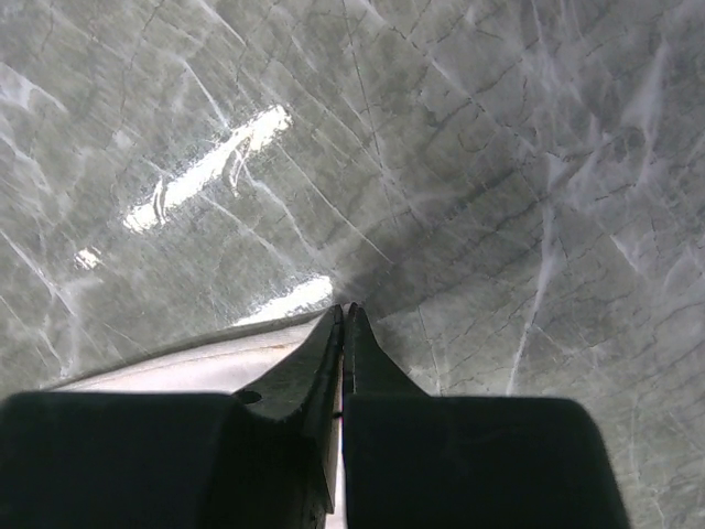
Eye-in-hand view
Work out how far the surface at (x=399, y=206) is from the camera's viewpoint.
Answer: About 0.130m.
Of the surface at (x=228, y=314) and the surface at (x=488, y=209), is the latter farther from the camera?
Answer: Nope.
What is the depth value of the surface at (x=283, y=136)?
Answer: About 0.123m.
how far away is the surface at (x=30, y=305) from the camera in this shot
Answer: About 0.164m.
